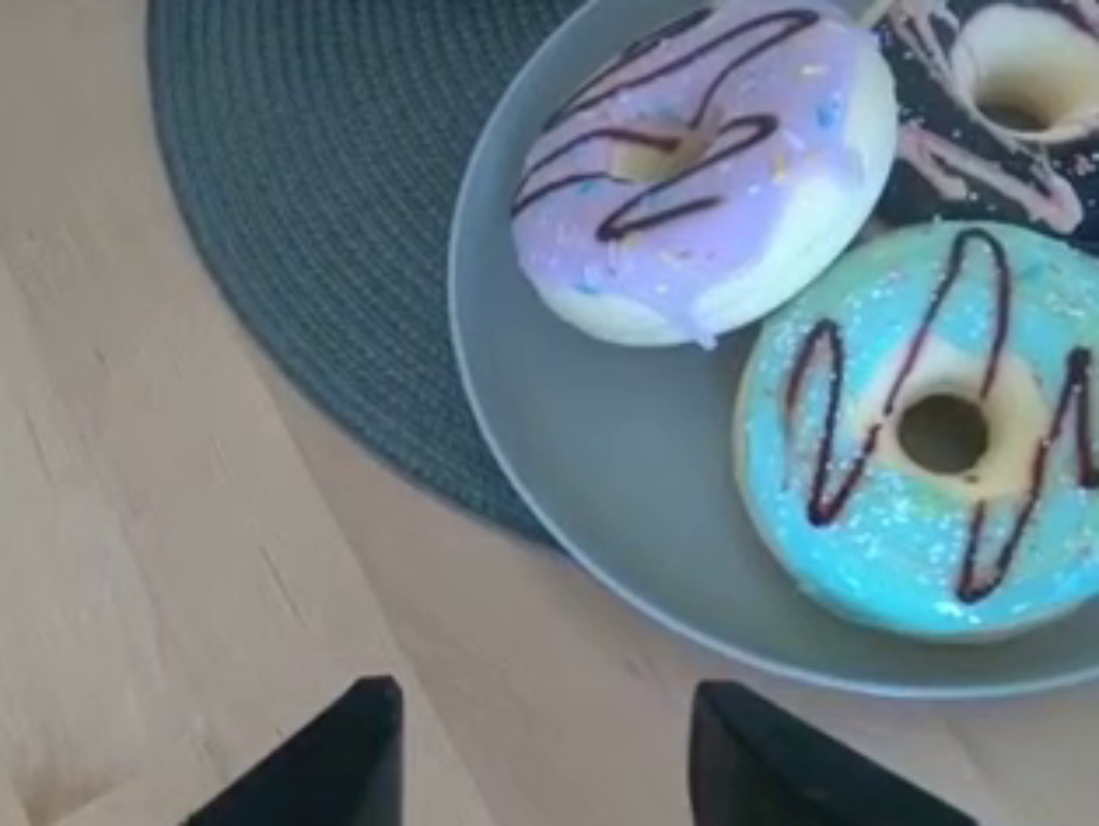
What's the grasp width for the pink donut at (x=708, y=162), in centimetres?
8.0 cm
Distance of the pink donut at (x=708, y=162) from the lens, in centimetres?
22.3 cm
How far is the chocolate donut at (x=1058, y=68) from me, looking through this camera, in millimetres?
245 mm
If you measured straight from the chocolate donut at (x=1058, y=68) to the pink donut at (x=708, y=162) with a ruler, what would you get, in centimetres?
8.9 cm
